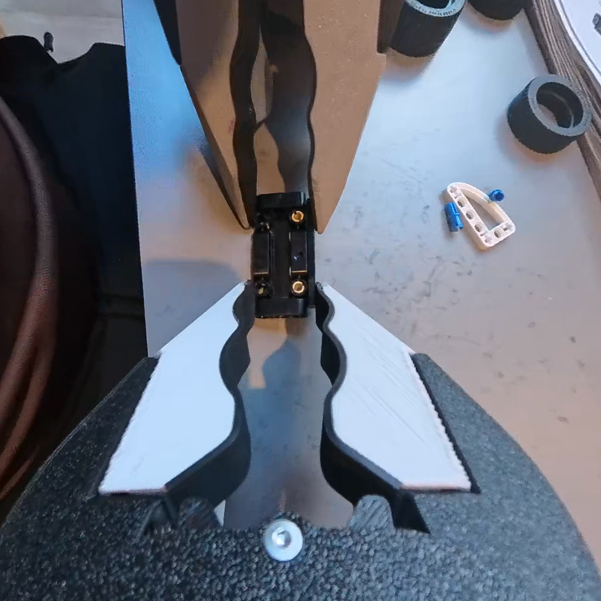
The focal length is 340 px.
[request] Depth comparison between pixel [206, 432] and pixel [77, 364]: which is farther? Tell me briefly.
[reply] pixel [77, 364]
[request] Checking: how far is pixel [506, 437] from my camera right now? Tell me briefly.
[reply] Maybe 74 mm.
[request] What distance is pixel [580, 294] from the camera at? Answer in a sentence.
[reply] The camera is 194 mm from pixel [580, 294].
[request] Which is farther away in this picture, pixel [446, 513] or pixel [279, 21]? Answer in a sentence.
[reply] Pixel [279, 21], it's more distant.
[request] What distance is pixel [9, 149] from the camera at? Tell me briefly.
[reply] Close to 166 mm.
[request] Roughly how far is pixel [446, 513] from pixel [506, 437] in the actual scene? Answer in a sentence.
[reply] It's about 26 mm.
